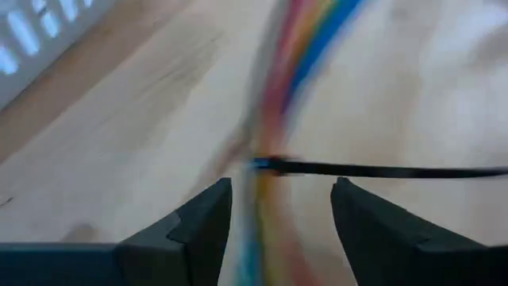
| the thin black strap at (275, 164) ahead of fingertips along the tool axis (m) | 0.040 |
